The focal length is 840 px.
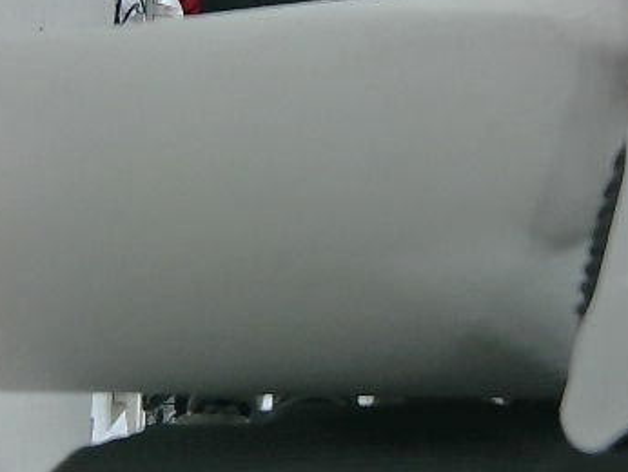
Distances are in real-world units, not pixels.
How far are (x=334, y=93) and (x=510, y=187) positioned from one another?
0.027 metres

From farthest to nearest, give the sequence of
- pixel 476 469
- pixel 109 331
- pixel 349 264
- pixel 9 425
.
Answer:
1. pixel 9 425
2. pixel 109 331
3. pixel 349 264
4. pixel 476 469

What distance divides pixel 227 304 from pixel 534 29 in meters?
0.060

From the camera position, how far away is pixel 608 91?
0.349ft

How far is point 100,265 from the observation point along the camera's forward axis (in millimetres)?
135

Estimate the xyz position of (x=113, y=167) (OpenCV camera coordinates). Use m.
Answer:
(-0.031, -0.011, 0.132)

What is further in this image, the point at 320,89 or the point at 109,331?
the point at 109,331

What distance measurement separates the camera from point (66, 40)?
138 mm

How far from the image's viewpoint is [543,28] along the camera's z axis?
0.364ft

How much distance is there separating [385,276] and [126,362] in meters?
0.052

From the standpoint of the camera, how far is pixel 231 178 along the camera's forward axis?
0.402 feet

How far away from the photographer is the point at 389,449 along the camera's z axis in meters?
0.103

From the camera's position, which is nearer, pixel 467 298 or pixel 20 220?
pixel 467 298

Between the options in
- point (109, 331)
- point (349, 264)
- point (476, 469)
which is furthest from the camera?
point (109, 331)

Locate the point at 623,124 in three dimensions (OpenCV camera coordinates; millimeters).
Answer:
(39, -14, 106)

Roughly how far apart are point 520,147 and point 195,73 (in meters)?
0.049

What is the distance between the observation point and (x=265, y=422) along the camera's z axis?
10.9 centimetres

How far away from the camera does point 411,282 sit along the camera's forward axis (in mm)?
115

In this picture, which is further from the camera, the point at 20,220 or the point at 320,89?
the point at 20,220

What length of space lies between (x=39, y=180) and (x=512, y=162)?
0.247ft

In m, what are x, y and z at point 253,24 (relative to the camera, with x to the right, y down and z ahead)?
(-0.009, -0.032, 0.128)

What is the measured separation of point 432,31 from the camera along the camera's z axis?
116mm
